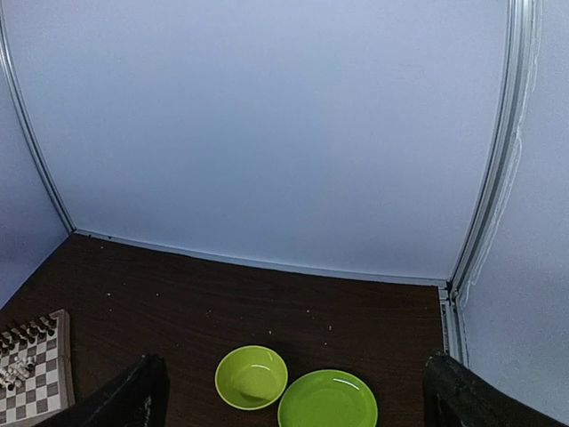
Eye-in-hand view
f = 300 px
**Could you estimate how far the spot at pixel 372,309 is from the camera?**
0.564 m

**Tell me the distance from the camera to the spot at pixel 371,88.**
0.438 m

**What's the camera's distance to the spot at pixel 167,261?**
0.720 m

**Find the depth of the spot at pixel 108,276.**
0.680 m

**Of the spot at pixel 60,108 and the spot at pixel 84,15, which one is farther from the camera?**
The spot at pixel 60,108

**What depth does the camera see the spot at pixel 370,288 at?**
0.609 m

